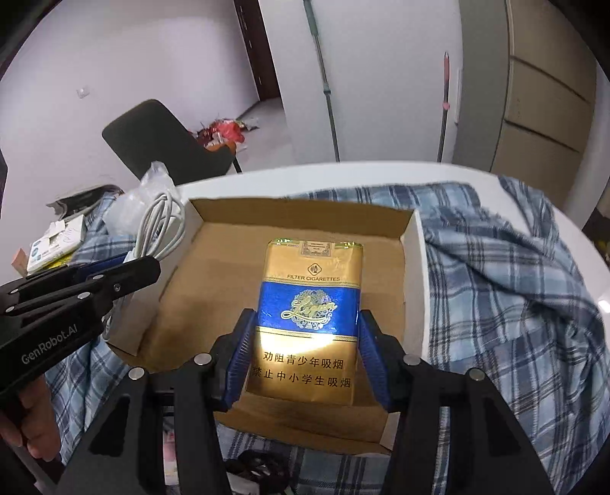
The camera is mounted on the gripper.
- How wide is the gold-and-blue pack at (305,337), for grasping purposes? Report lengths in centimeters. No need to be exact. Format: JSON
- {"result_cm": 5}
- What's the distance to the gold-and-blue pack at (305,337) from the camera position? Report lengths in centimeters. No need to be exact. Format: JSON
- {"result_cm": 10}
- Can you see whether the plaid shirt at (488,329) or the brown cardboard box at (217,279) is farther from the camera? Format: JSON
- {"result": "brown cardboard box"}
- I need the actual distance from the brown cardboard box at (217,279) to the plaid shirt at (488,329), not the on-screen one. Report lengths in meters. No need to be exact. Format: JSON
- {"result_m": 0.25}
